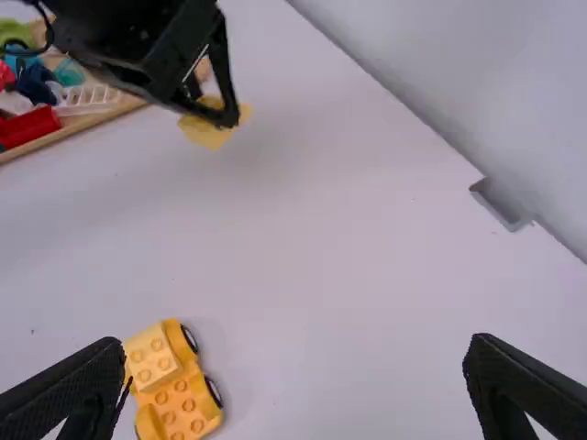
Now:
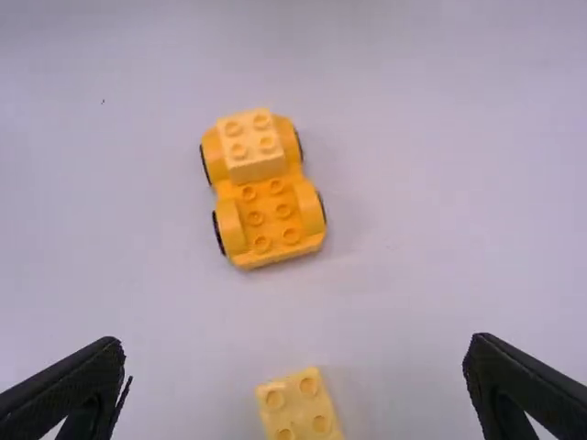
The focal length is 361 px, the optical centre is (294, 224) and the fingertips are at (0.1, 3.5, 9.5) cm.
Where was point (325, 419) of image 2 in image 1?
out of view
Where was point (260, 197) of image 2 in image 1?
[169, 397]
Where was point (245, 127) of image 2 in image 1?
[145, 353]
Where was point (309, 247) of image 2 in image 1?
[211, 429]
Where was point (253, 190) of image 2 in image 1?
[163, 393]
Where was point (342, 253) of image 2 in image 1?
[239, 418]
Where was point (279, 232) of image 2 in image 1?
[187, 424]
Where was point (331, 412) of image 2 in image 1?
out of view
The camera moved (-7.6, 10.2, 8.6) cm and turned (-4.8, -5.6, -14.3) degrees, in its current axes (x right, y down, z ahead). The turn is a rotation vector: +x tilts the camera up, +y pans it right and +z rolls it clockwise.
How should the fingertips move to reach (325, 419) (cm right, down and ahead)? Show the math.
Match in image 1: out of view, so can't triangulate
Depth by eye: about 16.3 cm
Right of the camera = (x - centre x) * depth / focal length = (325 - 294) * 16.3 / 361 = 1.4 cm
Down from the camera = (y - centre y) * depth / focal length = (419 - 224) * 16.3 / 361 = 8.8 cm
Offset = (right, down, depth) - fingertips = (1.4, 8.8, 16.3) - (0.1, 3.5, 9.5) = (1.3, 5.3, 6.8) cm
If I closed now, would that point be between the fingertips? no
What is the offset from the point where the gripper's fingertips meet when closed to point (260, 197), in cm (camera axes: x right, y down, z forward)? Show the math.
Match in image 1: (169, 397)
Lens distortion: small
Corrected for the turn = (169, 397) rotated by (4.8, 5.6, 14.3) degrees = (178, 327)
Disparity in y = 327 - 197 = 130 px
Pixels from centre = 327 - 224 = 103 px
Depth = (focal length * move down - pixels from centre * move ahead) / disparity = (361 * 10.2 - 103 * 8.6) / 130 = (3682.2 - 885.8) / 130 = 2796.4 / 130 = 21.5 cm
Right of the camera = (x - centre x) * depth / focal length = (260 - 294) * 21.5 / 361 = -2.0 cm
Down from the camera = (y - centre y) * depth / focal length = (197 - 224) * 21.5 / 361 = -1.6 cm
Offset = (right, down, depth) - fingertips = (-2.0, -1.6, 21.5) - (0.1, 3.5, 9.5) = (-2.1, -5.1, 12.0) cm
If I closed now, would that point be between the fingertips? no
